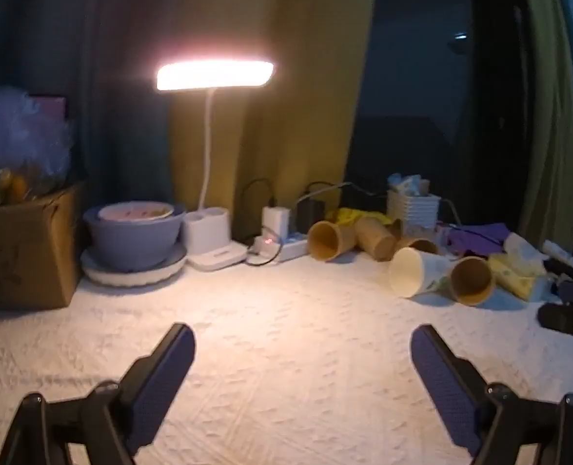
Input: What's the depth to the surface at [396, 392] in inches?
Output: It's roughly 8.9 inches from the lens.
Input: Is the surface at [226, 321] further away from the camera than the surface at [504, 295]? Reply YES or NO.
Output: NO
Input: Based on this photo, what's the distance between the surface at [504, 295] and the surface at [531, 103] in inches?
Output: Around 40.1 inches.
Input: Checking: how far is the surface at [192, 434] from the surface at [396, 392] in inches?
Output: That's roughly 6.9 inches.
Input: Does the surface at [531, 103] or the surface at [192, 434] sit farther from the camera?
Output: My answer is the surface at [531, 103].
